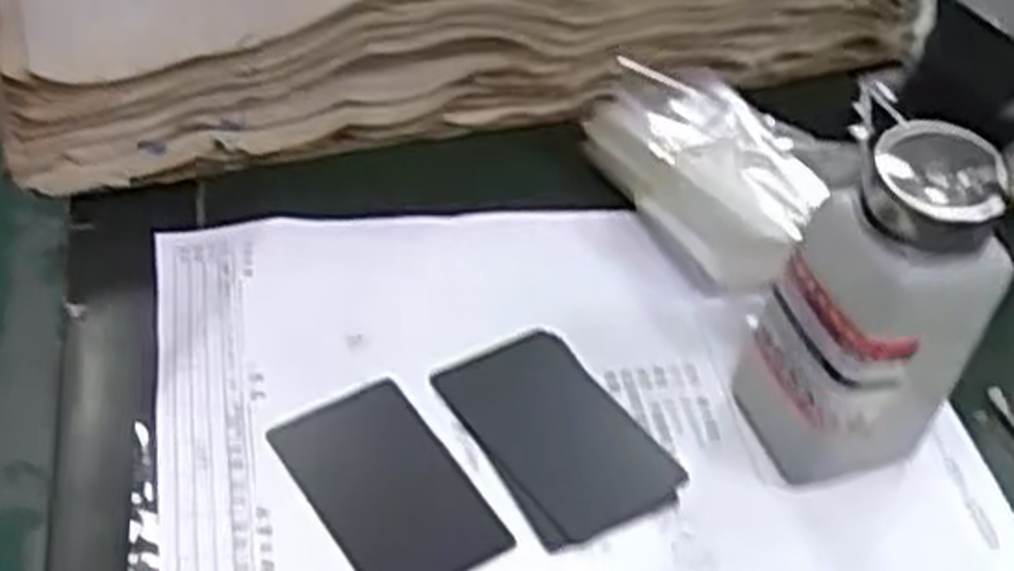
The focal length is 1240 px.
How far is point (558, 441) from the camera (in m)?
0.459
